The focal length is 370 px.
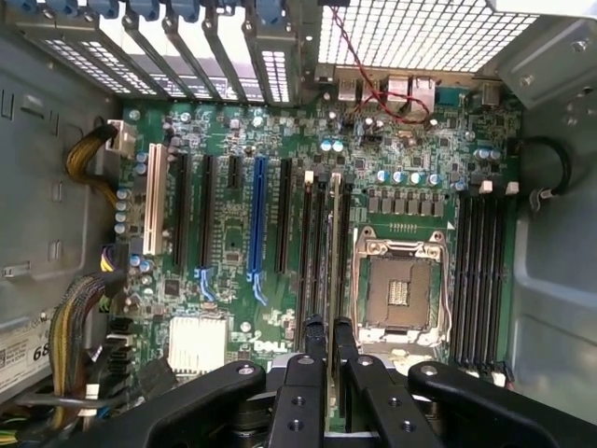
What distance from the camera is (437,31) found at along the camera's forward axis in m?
0.202

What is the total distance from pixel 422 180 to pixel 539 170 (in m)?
0.083

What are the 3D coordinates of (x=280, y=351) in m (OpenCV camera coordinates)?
(-0.014, 0.100, 0.296)

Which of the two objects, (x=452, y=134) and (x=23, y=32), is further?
(x=452, y=134)

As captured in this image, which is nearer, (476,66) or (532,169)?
(476,66)

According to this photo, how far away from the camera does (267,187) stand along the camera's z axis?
29.4 centimetres

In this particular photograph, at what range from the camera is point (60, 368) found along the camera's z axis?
21.7cm

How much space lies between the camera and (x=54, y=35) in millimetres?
194

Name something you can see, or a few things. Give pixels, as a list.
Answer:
- ram (335, 234)

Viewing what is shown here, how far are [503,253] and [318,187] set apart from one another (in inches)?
6.14

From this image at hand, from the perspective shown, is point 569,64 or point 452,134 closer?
point 569,64

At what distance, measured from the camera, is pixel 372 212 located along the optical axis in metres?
0.294

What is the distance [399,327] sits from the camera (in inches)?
11.52

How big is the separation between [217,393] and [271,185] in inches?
8.57

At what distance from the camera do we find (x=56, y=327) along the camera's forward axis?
212 millimetres

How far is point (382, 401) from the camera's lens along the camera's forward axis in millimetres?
87

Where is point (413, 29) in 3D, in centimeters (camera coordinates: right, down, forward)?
(6.4, -11.0, 20.2)

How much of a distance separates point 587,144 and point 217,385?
0.848ft
